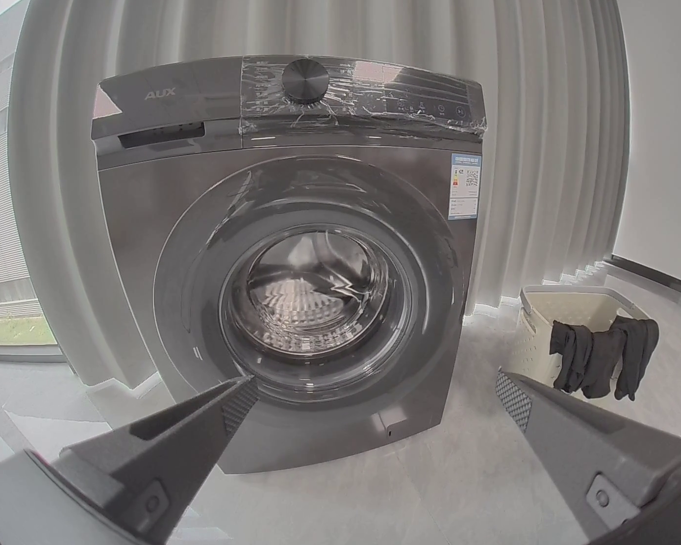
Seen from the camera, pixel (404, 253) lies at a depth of 37 cm.
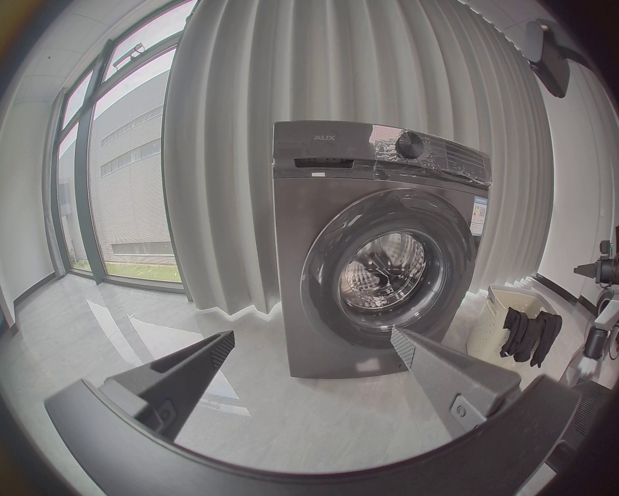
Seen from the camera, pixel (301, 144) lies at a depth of 31 cm.
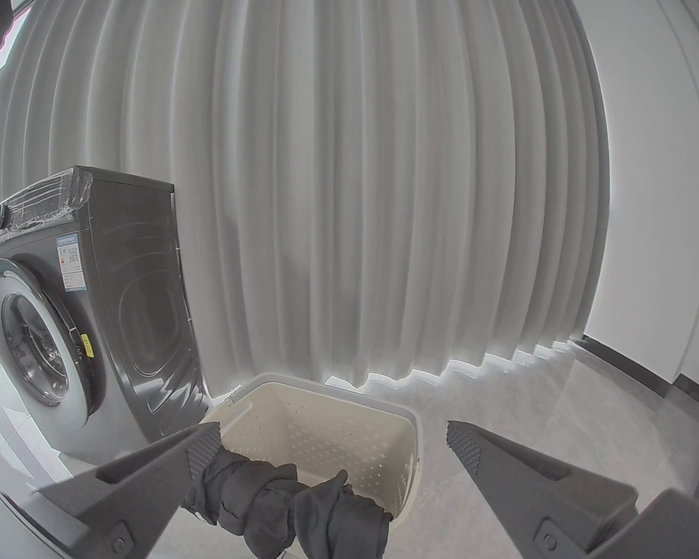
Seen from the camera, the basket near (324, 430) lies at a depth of 51 cm.
